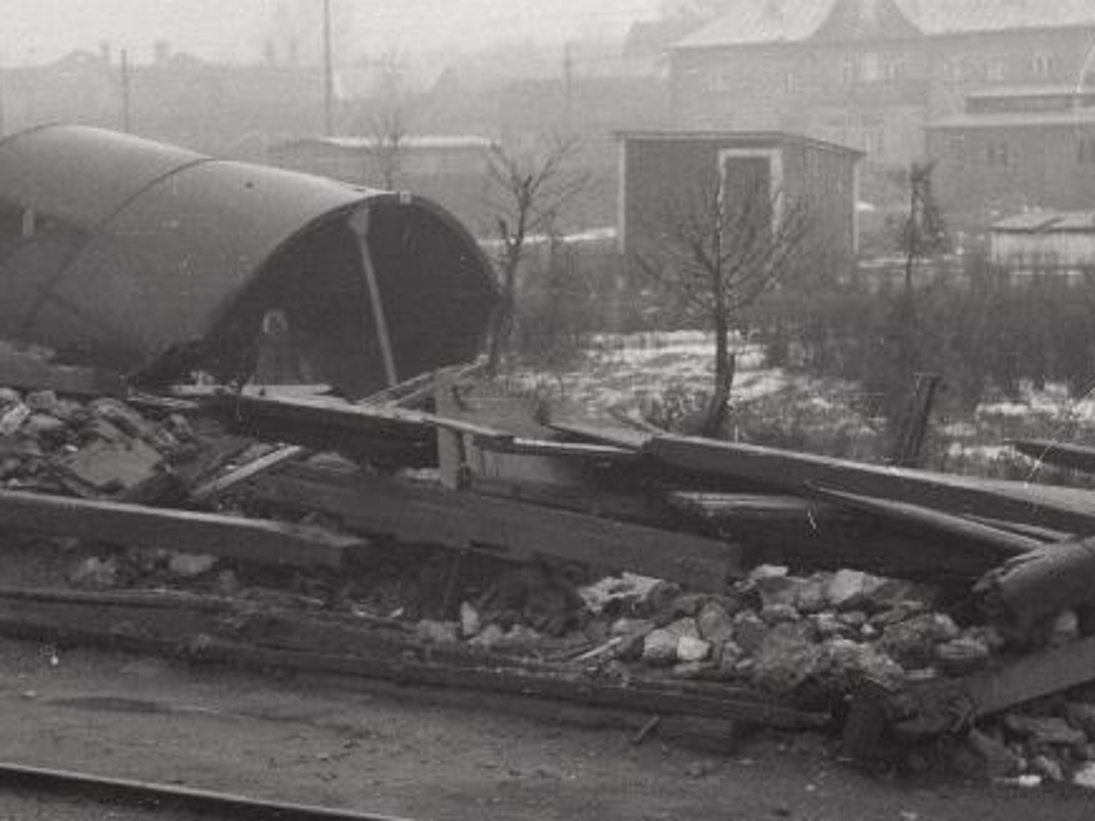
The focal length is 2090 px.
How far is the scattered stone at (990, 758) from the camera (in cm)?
850.0
